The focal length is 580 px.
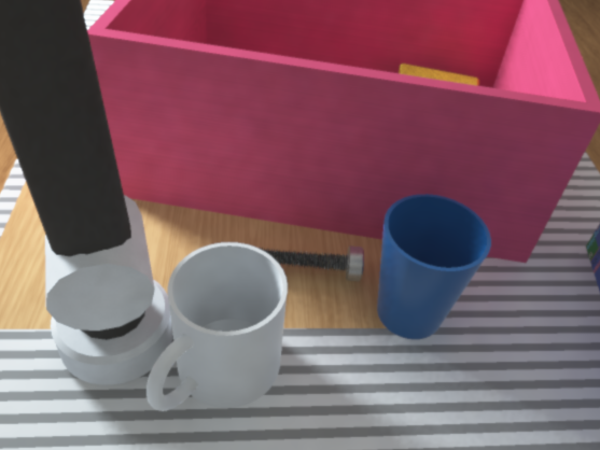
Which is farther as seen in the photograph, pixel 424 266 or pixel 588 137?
pixel 588 137

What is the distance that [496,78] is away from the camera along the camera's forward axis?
2.378 ft

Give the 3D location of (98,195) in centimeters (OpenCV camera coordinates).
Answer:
(-11.3, -1.7, 32.5)

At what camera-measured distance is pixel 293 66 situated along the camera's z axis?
17.19 inches

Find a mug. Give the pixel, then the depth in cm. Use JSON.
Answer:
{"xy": [222, 304], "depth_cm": 45.4}

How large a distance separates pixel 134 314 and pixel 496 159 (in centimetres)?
30.4

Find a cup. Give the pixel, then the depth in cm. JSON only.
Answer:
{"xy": [432, 242], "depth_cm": 47.3}

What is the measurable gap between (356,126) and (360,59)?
0.996 feet

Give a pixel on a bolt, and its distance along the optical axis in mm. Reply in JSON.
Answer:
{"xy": [326, 262], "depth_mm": 501}

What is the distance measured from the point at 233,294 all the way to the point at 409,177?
0.591 ft

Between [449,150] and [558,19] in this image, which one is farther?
[558,19]

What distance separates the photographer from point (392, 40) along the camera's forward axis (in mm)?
712

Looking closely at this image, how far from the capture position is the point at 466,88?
0.432 metres

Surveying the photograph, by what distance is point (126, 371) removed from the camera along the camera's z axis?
415 millimetres

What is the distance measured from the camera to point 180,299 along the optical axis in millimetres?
409

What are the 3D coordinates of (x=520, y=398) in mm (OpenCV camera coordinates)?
(170, 134, 441)

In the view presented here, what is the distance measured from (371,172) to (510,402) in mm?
214

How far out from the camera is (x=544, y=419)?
431 mm

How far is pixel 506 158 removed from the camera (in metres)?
0.465
